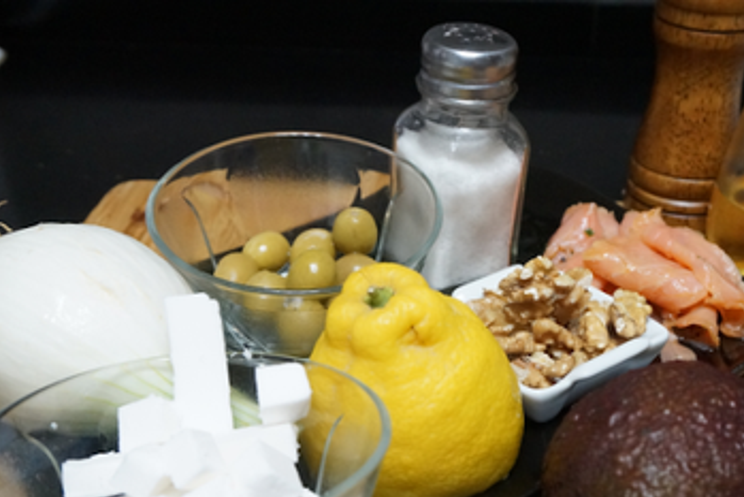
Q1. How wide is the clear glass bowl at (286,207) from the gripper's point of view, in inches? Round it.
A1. Around 4 inches

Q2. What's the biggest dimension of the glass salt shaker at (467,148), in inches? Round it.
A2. Around 4 inches

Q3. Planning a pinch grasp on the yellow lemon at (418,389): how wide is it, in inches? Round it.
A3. Around 3 inches

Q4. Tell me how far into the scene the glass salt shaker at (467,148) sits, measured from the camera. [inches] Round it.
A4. Around 22 inches

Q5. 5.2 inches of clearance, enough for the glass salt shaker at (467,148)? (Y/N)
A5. Y

